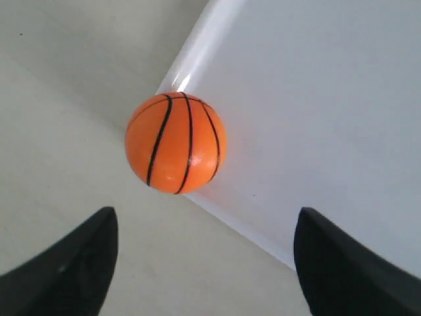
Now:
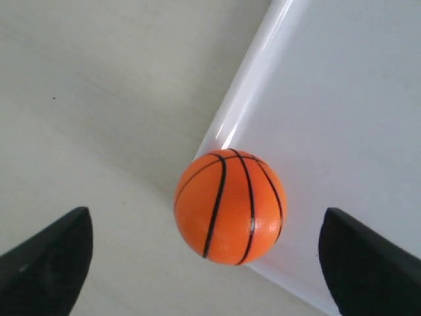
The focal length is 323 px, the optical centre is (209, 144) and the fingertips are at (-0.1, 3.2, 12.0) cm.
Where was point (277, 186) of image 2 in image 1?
[218, 128]
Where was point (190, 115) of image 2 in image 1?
[151, 61]
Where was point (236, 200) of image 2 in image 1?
[177, 135]
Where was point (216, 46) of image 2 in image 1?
out of view
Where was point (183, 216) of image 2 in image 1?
[131, 147]
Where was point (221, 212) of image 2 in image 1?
[163, 145]
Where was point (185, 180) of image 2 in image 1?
[135, 115]
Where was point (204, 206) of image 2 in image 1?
[149, 139]
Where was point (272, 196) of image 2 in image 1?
[211, 135]
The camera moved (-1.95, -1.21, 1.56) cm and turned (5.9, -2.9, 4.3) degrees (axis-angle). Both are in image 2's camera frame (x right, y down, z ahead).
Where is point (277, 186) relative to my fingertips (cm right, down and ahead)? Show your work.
Same point in image 1: (218, 128)
Lens distortion: small
With the camera's turn undone = (218, 128) rotated by (-5.9, 2.9, -4.3) degrees = (234, 160)
Shift in x = 234 - 277 = -43 px
Pixels from centre = 234 - 209 = 25 px
Depth = (focal length * move right - pixels from centre * move ahead) / shift = (323 * (-1.95) - 25 * 1.56) / (-43) = (-629.85 - 39) / (-43) = -668.85 / (-43) = 15.6 cm
Right of the camera = (x - centre x) * depth / focal length = (277 - 209) * 15.6 / 323 = 3.3 cm
Down from the camera = (y - centre y) * depth / focal length = (186 - 144) * 15.6 / 323 = 2.0 cm
Offset = (right, down, depth) - fingertips = (3.3, 2.0, 15.6) - (-0.1, 3.2, 12.0) = (3.4, -1.2, 3.6) cm
Between the fingers? no
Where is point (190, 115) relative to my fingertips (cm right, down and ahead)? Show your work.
Same point in image 1: (151, 61)
Lens distortion: small
With the camera's turn undone = (151, 61) rotated by (-5.9, 2.9, -4.3) degrees = (164, 100)
Shift in x = 164 - 190 = -26 px
Pixels from centre = 164 - 209 = -45 px
Depth = (focal length * move right - pixels from centre * move ahead) / shift = (323 * (-1.95) - (-45) * 1.56) / (-26) = (-629.85 - (-70.2)) / (-26) = -559.65 / (-26) = 21.5 cm
Right of the camera = (x - centre x) * depth / focal length = (190 - 209) * 21.5 / 323 = -1.3 cm
Down from the camera = (y - centre y) * depth / focal length = (115 - 144) * 21.5 / 323 = -1.9 cm
Offset = (right, down, depth) - fingertips = (-1.3, -1.9, 21.5) - (-0.1, 3.2, 12.0) = (-1.2, -5.1, 9.5) cm
Between the fingers? no
